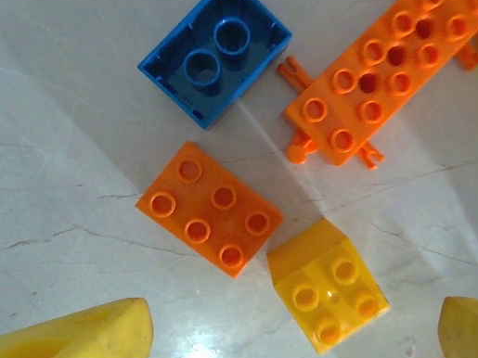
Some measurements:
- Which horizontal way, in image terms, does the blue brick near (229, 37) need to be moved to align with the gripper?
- Right
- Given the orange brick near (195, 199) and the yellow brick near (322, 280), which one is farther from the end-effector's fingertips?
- The orange brick
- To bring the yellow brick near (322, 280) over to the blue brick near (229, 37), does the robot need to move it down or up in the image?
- Up
